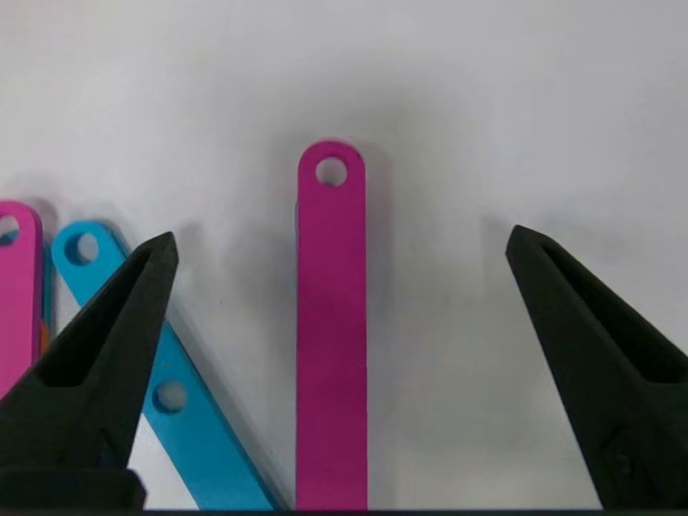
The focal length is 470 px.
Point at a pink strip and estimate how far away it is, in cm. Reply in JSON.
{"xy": [330, 206], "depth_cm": 13.7}
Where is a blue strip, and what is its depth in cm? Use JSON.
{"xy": [208, 457], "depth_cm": 13.3}
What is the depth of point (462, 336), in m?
0.147
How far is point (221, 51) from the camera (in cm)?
15.3
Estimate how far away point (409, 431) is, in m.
0.143
